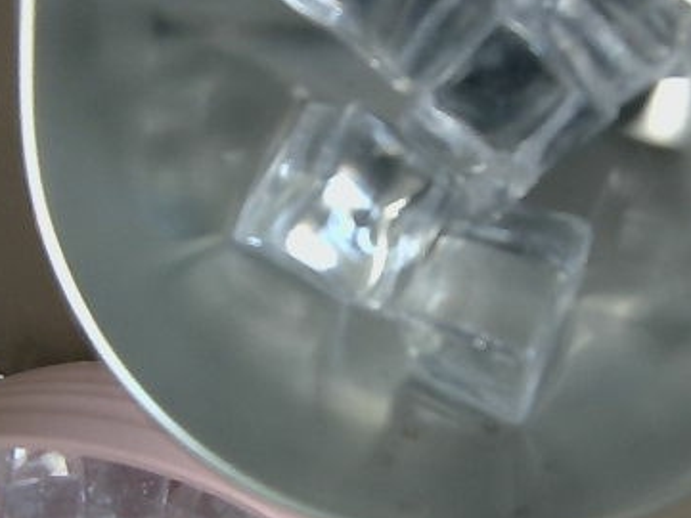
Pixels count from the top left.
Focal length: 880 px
(1) What's the depth to the spot at 605,266? No need to be exact.
Solution: Roughly 12 cm.
(2) Estimate depth: the spot at 674,310. No need to be exact.
Solution: Roughly 11 cm.
(3) Along the viewing direction, how far away is the spot at 571,429? No need to be exact.
Solution: Roughly 11 cm.
(4) How far is the spot at 623,144 from where the picture was taken? No need to be exact.
Solution: Roughly 12 cm.
(5) what depth is the spot at 175,209 at
No need to be exact.
Solution: Roughly 12 cm.
